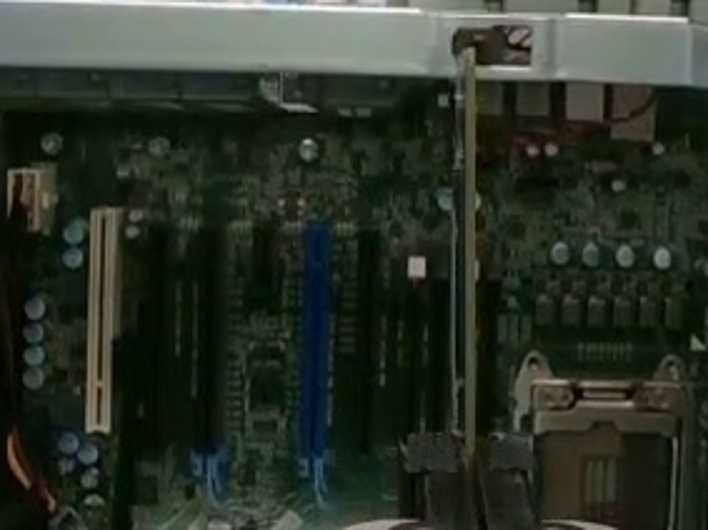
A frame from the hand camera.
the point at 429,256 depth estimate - 39 cm
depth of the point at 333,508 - 41 cm
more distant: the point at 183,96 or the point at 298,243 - the point at 298,243
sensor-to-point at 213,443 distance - 40 cm
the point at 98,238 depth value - 38 cm
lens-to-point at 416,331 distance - 40 cm
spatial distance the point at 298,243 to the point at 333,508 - 11 cm
